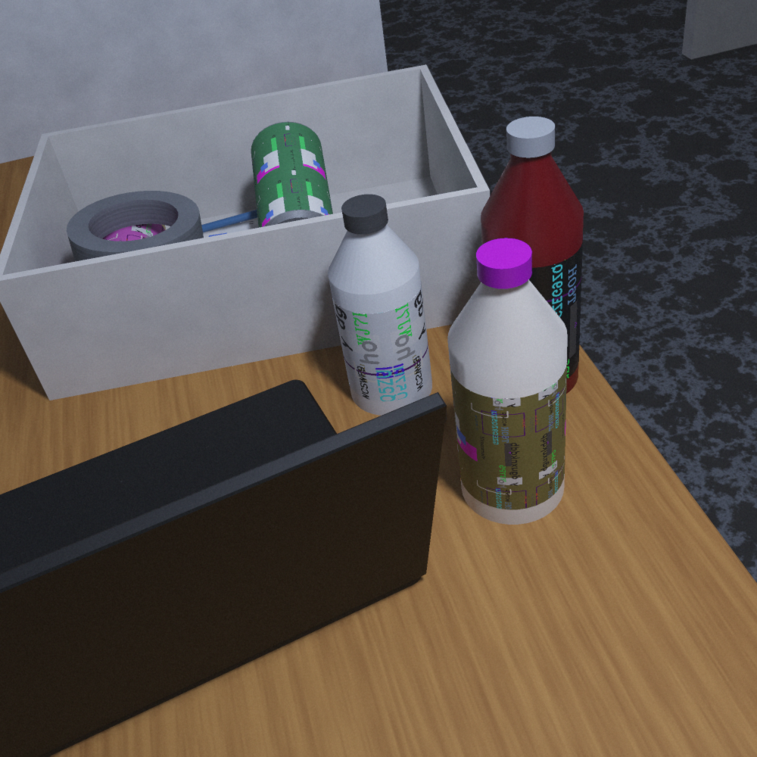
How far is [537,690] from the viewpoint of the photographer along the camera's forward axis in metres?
0.49

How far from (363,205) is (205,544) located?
285 millimetres

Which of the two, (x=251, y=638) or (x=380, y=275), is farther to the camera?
(x=380, y=275)

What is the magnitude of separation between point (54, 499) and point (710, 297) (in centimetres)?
150.3

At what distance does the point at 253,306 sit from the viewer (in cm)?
70.3

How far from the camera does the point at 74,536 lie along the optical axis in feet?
1.97

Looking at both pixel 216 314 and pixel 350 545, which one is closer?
pixel 350 545

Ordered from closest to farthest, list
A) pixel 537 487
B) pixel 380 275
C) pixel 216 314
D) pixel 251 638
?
pixel 251 638
pixel 537 487
pixel 380 275
pixel 216 314

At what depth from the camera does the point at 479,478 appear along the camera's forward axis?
0.56m

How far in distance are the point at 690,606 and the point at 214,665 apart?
27.8 centimetres

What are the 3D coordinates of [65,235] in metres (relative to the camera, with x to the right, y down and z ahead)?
(-0.299, -0.136, 0.841)

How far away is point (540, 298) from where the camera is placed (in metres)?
0.50

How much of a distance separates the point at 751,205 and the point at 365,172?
4.681 ft

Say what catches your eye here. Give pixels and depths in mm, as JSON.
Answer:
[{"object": "can", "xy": [289, 174], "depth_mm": 757}, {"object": "laptop", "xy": [202, 556], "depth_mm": 389}]

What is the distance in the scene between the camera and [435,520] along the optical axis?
0.59 m

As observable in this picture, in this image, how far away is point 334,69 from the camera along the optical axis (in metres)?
1.14

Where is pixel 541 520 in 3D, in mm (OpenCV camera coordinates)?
(107, 93, 576)

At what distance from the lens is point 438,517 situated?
58.8 centimetres
